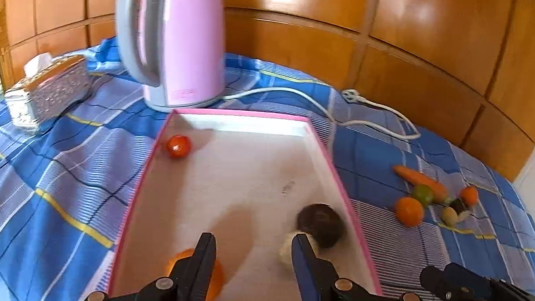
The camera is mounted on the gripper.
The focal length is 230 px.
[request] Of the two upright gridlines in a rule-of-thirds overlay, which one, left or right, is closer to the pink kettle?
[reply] left
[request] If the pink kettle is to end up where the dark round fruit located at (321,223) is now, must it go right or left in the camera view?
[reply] right
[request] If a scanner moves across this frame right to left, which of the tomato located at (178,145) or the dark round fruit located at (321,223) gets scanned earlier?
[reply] the dark round fruit
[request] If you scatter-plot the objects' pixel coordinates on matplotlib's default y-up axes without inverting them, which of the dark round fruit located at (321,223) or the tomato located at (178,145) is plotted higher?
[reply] the dark round fruit
